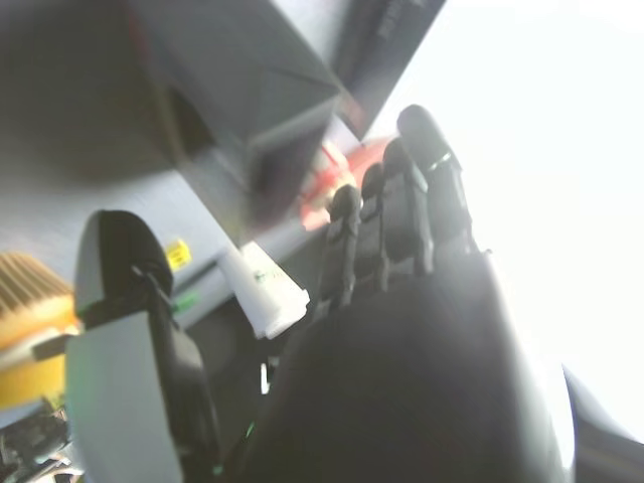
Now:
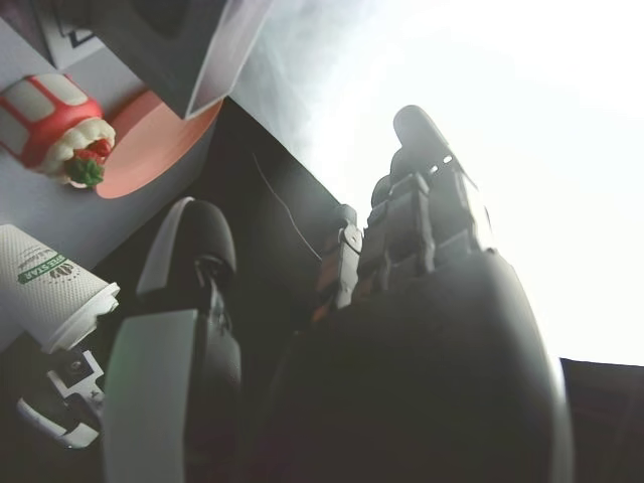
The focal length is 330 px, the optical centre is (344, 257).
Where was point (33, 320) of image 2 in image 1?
[260, 311]
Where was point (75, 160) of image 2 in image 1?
[334, 199]
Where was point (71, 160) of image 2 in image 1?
[331, 199]
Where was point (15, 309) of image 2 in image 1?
[249, 301]
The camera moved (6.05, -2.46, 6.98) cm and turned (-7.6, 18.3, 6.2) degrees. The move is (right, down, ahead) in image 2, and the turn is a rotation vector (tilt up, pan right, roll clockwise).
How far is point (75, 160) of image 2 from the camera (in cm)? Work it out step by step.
Match in image 1: (334, 199)
Lens distortion: small
Without the rotation = (334, 199) rotated by (7.6, -18.3, -6.2) degrees = (212, 154)
Disparity in x = 212 - 75 = 137 px
Pixels from centre = 212 - 344 = -132 px
Depth = (focal length * move right - pixels from centre * move ahead) / disparity = (330 * 6.05 - (-132) * 6.98) / 137 = (1996.5 - (-921.36)) / 137 = 2917.86 / 137 = 21.3 cm
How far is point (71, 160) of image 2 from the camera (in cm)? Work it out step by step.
Match in image 1: (331, 199)
Lens distortion: small
Without the rotation = (331, 199) rotated by (7.6, -18.3, -6.2) degrees = (208, 154)
Disparity in x = 208 - 71 = 137 px
Pixels from centre = 208 - 344 = -136 px
Depth = (focal length * move right - pixels from centre * move ahead) / disparity = (330 * 6.05 - (-136) * 6.98) / 137 = (1996.5 - (-949.28)) / 137 = 2945.78 / 137 = 21.5 cm
